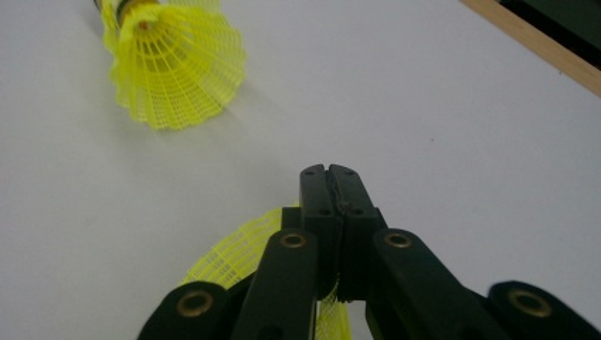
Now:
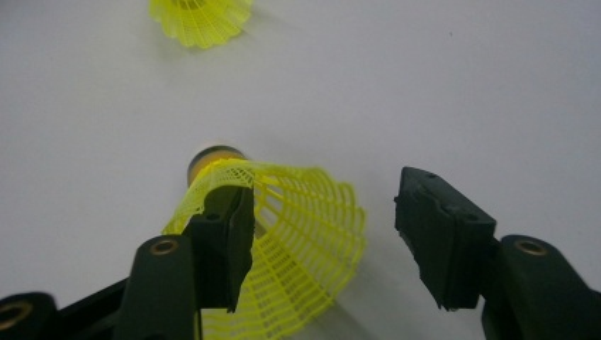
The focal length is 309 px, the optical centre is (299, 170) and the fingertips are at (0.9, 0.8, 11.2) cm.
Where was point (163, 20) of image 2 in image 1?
[130, 98]
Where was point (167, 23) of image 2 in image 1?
[134, 99]
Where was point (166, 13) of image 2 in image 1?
[132, 85]
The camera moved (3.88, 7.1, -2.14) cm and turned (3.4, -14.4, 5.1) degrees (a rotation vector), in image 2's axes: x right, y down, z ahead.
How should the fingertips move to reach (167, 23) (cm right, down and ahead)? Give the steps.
Match in image 1: (134, 99)
Lens distortion: small
With the camera's turn undone = (134, 99) rotated by (-3.4, 14.4, -5.1) degrees = (221, 134)
Disparity in y = 134 - 23 = 111 px
Pixels from centre = 134 - 170 = -36 px
Depth = (focal length · move down - pixels from centre · move ahead) / disparity = (309 · 7.1 - (-36) · (-2.14)) / 111 = (2193.9 - 77.04) / 111 = 2116.86 / 111 = 19.1 cm
Right of the camera ≈ -8.2 cm
Down from the camera ≈ -9.2 cm
From the fingertips = (right, down, depth) - fingertips = (-8.2, -9.2, 19.1) - (0.9, 0.8, 11.2) = (-9.1, -10.0, 7.9) cm
Would closing now pinch that exact spot? no
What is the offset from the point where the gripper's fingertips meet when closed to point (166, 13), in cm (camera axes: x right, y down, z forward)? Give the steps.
Match in image 1: (132, 85)
Lens distortion: small
With the camera's turn undone = (132, 85) rotated by (-3.4, 14.4, -5.1) degrees = (218, 122)
Disparity in y = 122 - 13 = 109 px
Pixels from centre = 122 - 170 = -48 px
Depth = (focal length · move down - pixels from centre · move ahead) / disparity = (309 · 7.1 - (-48) · (-2.14)) / 109 = (2193.9 - 102.72) / 109 = 2091.18 / 109 = 19.2 cm
Right of the camera = (x - centre x) · depth / focal length = (166 - 299) · 19.2 / 309 = -8.3 cm
Down from the camera = (y - centre y) · depth / focal length = (13 - 170) · 19.2 / 309 = -9.8 cm
From the fingertips = (right, down, depth) - fingertips = (-8.3, -9.8, 19.2) - (0.9, 0.8, 11.2) = (-9.2, -10.6, 8.0) cm
Would closing now pinch that exact spot? no
